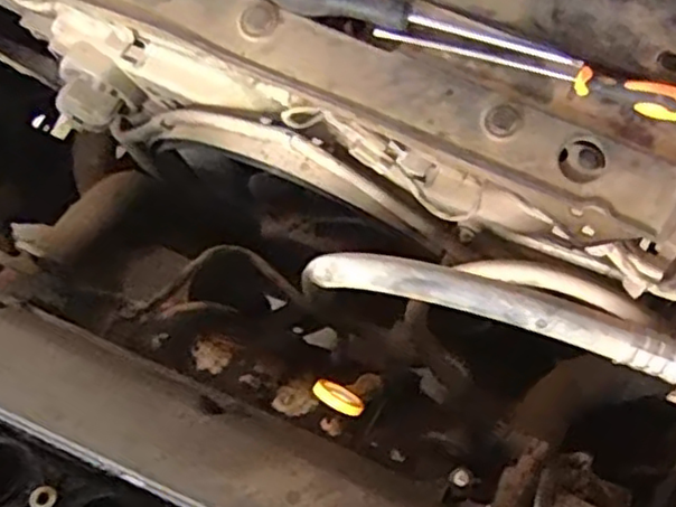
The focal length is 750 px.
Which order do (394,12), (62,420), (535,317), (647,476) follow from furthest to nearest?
1. (647,476)
2. (394,12)
3. (62,420)
4. (535,317)

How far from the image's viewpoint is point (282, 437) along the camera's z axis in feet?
1.579

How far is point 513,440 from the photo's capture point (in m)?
0.662

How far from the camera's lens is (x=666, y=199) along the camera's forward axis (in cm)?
46.0

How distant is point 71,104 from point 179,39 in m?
0.201

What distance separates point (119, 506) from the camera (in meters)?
0.519

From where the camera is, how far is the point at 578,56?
499 mm

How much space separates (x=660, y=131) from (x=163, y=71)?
0.443m

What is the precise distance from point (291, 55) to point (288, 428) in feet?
0.846

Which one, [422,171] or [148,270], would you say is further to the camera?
[148,270]

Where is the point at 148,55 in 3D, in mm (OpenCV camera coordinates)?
(-159, -170, 703)

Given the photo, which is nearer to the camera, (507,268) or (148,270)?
(507,268)

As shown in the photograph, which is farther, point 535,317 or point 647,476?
point 647,476

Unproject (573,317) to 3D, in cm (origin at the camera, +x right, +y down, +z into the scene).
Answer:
(14.0, 3.8, 42.7)

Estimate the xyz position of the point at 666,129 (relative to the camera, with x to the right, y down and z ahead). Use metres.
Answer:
(0.222, -0.085, 0.482)

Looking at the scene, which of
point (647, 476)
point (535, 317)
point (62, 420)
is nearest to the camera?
point (535, 317)

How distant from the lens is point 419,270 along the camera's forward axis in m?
0.468

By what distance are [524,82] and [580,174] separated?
8.1 cm

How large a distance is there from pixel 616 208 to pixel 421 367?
14.91 inches

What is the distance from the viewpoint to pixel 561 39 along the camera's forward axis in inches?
20.18

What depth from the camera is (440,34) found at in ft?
1.703

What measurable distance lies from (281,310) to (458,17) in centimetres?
58.9

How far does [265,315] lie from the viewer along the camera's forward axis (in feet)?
3.409
